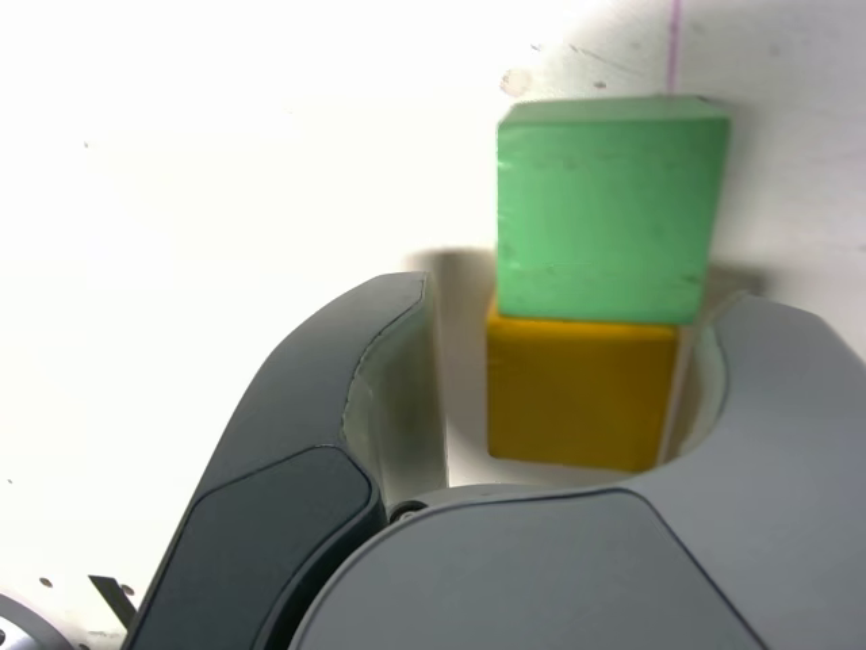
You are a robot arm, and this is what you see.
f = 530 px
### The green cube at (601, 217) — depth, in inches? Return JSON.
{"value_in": 4.1}

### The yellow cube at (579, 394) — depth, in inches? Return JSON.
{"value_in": 4.6}

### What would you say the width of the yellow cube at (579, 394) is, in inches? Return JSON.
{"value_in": 1.6}

